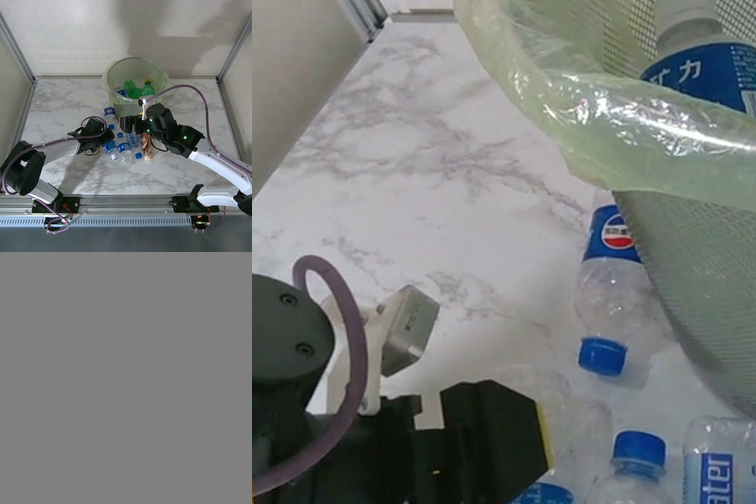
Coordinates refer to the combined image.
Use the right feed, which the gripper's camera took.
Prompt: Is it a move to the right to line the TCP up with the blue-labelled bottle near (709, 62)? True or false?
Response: true

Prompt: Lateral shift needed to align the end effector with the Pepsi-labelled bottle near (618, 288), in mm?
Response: right: 73 mm

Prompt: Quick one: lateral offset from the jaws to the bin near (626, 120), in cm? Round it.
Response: right: 3 cm

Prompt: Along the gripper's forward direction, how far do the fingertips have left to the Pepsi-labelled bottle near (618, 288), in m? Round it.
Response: 0.29 m

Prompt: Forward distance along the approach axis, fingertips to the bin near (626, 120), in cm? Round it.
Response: 8 cm

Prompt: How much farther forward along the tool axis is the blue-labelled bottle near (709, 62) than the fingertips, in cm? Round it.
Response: 21 cm

